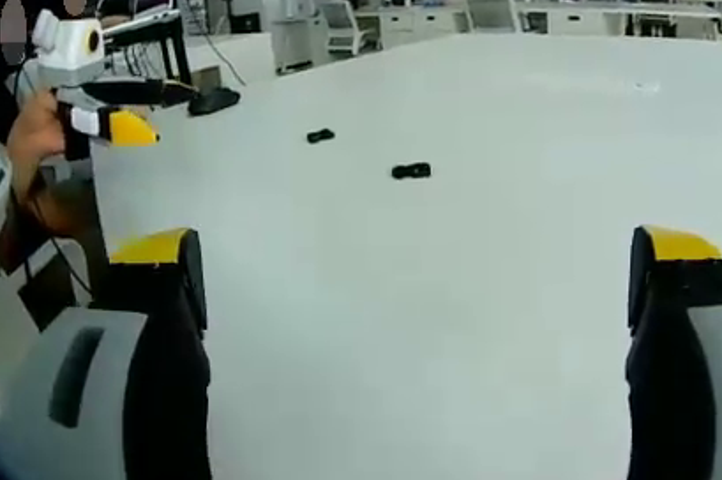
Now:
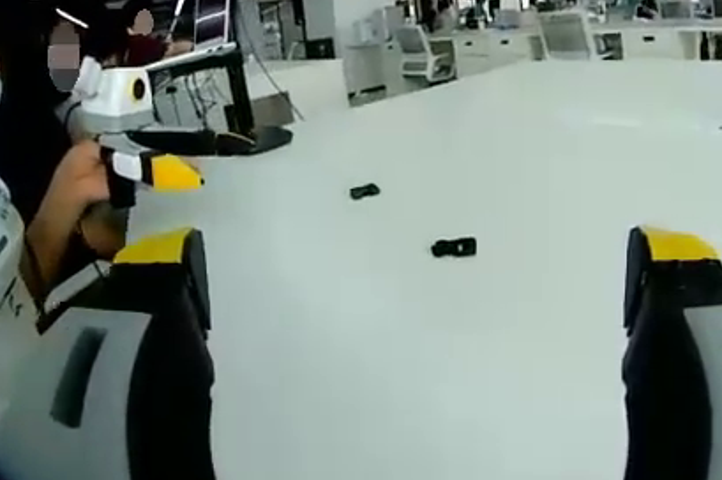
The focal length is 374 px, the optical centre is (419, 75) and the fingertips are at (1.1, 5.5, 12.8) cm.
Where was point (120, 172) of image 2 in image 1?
[78, 127]
